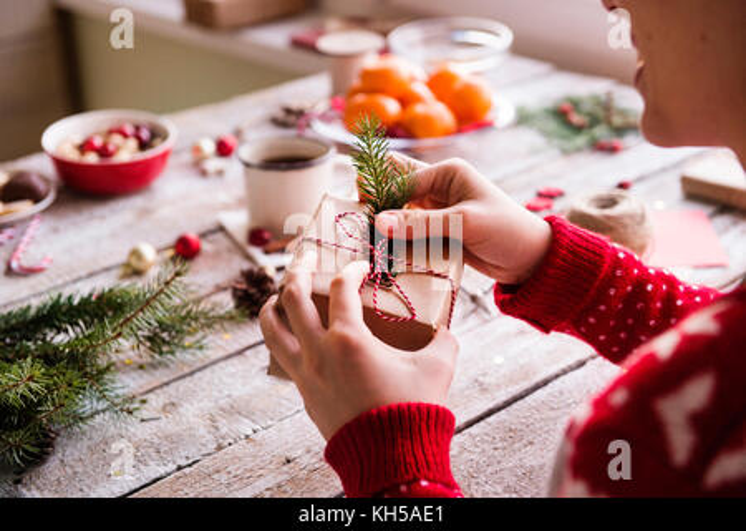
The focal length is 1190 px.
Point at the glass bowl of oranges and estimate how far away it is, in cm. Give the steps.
Pixel: (415, 103)
Opposite edges: (312, 120), (511, 103)
Size in the image = √((511 - 312)² + (120 - 103)²) = 200 px
True size ≈ 23.9 cm
Distance from the camera = focal length · true size / size in the image = 1190 · 23.9 / 200 = 142.2 cm
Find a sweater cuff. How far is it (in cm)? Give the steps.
Pixel: (393, 448)
Opposite edges: (329, 463), (453, 432)
Size in the image = √((453 - 329)² + (463 - 432)²) = 128 px
True size ≈ 8.9 cm
Distance from the camera = focal length · true size / size in the image = 1190 · 8.9 / 128 = 82.7 cm
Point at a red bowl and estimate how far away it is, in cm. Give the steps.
Pixel: (108, 170)
Opposite edges: (45, 151), (169, 153)
Size in the image = √((169 - 45)² + (153 - 151)²) = 124 px
True size ≈ 13.7 cm
Distance from the camera = focal length · true size / size in the image = 1190 · 13.7 / 124 = 131.5 cm
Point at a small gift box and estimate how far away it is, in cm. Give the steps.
Pixel: (390, 279)
Opposite edges: (304, 233), (451, 312)
Size in the image = √((451 - 304)² + (312 - 233)²) = 167 px
True size ≈ 12.9 cm
Distance from the camera = focal length · true size / size in the image = 1190 · 12.9 / 167 = 91.9 cm
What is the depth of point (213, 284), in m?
1.158
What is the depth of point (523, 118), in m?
1.532
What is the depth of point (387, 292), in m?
0.898
